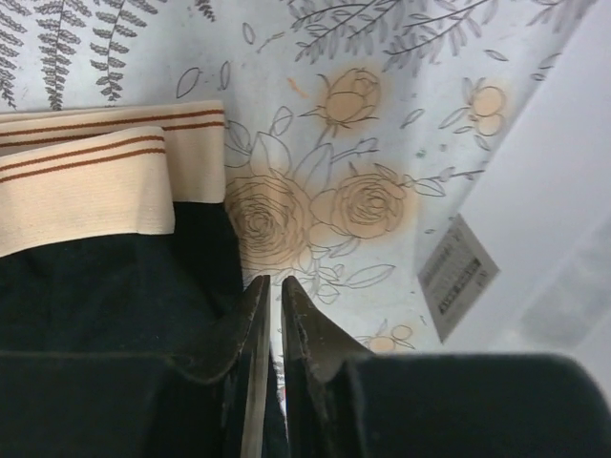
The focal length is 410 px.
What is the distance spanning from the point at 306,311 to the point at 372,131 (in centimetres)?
7.0

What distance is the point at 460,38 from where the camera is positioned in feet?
0.432

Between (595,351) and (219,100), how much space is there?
184mm

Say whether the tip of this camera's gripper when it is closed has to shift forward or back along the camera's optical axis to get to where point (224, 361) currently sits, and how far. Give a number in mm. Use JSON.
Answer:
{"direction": "back", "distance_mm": 74}

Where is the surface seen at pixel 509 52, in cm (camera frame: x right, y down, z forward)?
(6.3, -5.5, 13.3)

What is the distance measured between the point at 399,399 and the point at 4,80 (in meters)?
0.170

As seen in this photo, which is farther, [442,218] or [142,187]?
[442,218]

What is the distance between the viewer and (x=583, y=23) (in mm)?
129

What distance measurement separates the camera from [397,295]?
172 mm

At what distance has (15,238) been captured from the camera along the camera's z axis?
142 millimetres

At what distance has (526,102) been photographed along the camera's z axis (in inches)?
5.48

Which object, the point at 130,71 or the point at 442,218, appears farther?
the point at 442,218

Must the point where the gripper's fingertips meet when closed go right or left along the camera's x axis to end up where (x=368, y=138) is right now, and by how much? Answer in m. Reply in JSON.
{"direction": "right", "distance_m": 0.033}

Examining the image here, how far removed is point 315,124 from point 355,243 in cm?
4.9

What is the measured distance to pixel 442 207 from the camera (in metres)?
0.156

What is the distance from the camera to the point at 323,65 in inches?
5.34

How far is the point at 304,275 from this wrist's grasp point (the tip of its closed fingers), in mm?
24

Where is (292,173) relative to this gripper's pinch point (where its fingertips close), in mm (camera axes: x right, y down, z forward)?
(6, -40, 3)

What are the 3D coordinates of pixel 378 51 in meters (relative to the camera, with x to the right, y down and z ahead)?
(0.023, -0.057, 0.134)

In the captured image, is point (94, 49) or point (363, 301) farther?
point (363, 301)

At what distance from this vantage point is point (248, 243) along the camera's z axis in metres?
0.164

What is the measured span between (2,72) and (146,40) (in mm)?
55

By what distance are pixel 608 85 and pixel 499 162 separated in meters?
0.038

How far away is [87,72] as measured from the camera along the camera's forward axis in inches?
5.41

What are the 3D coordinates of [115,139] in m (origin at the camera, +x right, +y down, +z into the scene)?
(-0.062, -0.029, 0.131)
